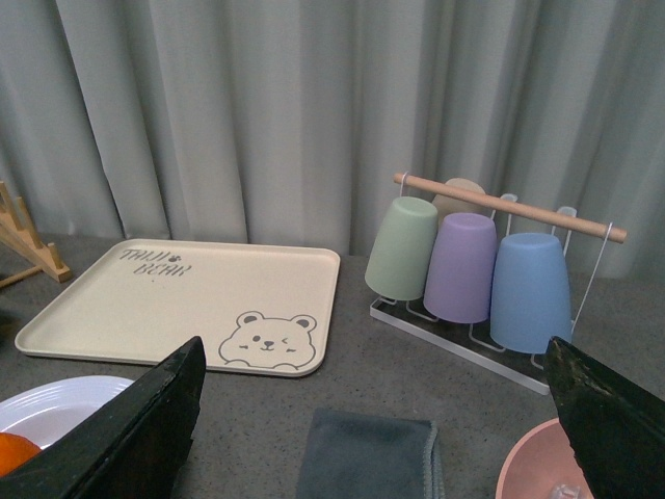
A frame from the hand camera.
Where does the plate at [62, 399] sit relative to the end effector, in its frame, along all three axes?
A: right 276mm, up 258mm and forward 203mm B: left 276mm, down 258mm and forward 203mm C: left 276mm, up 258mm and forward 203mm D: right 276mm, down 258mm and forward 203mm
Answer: B
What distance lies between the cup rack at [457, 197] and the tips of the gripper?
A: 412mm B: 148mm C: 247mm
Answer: A
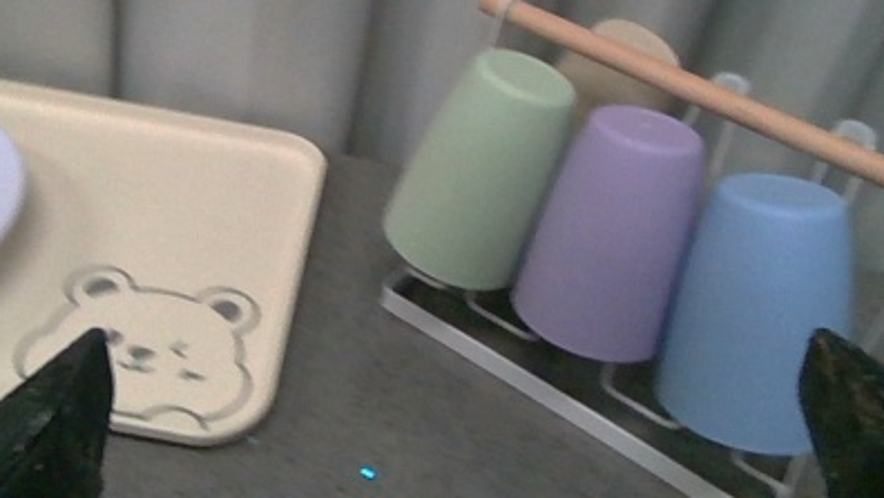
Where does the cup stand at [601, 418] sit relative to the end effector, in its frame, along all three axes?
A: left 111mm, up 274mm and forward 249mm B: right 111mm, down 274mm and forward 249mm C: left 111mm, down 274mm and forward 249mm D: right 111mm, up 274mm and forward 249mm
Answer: B
